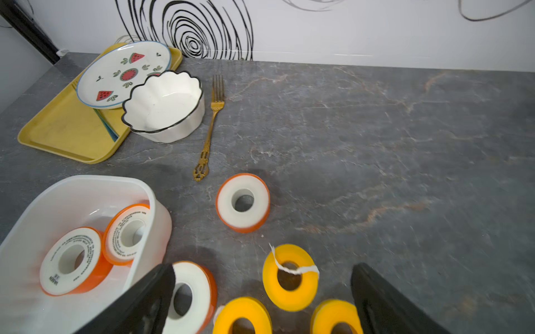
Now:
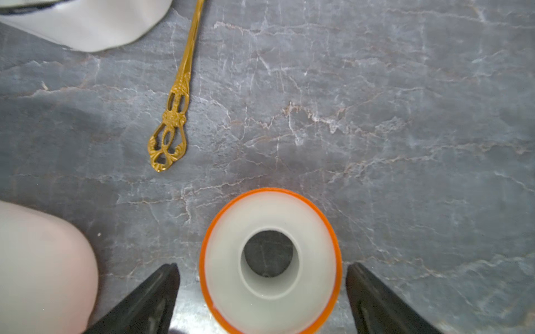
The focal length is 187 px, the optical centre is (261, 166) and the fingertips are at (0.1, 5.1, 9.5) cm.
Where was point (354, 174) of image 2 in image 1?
[280, 170]
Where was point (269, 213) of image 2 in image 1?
[241, 183]
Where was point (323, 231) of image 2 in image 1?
[262, 186]
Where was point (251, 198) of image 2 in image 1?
[234, 178]
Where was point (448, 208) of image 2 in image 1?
[323, 177]
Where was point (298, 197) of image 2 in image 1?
[253, 176]
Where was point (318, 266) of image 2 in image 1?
[261, 199]
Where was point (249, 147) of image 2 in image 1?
[235, 167]
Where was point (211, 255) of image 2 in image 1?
[219, 202]
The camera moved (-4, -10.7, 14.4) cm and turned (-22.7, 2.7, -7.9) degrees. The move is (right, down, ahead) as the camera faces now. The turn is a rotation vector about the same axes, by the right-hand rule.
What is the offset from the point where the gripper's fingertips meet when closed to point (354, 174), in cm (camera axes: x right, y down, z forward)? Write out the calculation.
Match in image 1: (280, 170)
Lens distortion: small
With the camera's turn undone = (280, 170) rotated by (22.7, -2.7, 7.9) degrees = (277, 95)
Shift in y = 95 - 174 = -79 px
Pixels from centre = 95 - 166 = -71 px
Depth = (focal length * move down - pixels from centre * move ahead) / shift = (187 * (-10.7) - (-71) * 14.4) / (-79) = (-2000.9 - (-1022.4)) / (-79) = -978.5 / (-79) = 12.4 cm
Right of the camera = (x - centre x) * depth / focal length = (354 - 261) * 12.4 / 187 = 6.2 cm
Down from the camera = (y - centre y) * depth / focal length = (174 - 166) * 12.4 / 187 = 0.5 cm
Offset = (right, down, depth) - fingertips = (6.2, 0.5, 12.4) - (0.1, 5.1, 9.5) = (6.1, -4.6, 2.9) cm
If I closed now, would that point be between the fingertips? no
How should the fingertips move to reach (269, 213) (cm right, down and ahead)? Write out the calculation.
Match in image 1: (241, 183)
Lens distortion: small
With the camera's turn undone = (241, 183) rotated by (22.7, -2.7, 7.9) degrees = (234, 103)
Shift in y = 103 - 213 = -110 px
Pixels from centre = 103 - 166 = -63 px
Depth = (focal length * move down - pixels from centre * move ahead) / shift = (187 * (-10.7) - (-63) * 14.4) / (-110) = (-2000.9 - (-907.2)) / (-110) = -1093.7 / (-110) = 9.9 cm
Right of the camera ~ 0.4 cm
Down from the camera ~ 2.3 cm
Offset = (right, down, depth) - fingertips = (0.4, 2.3, 9.9) - (0.1, 5.1, 9.5) = (0.3, -2.8, 0.4) cm
If I closed now, would that point be between the fingertips? no
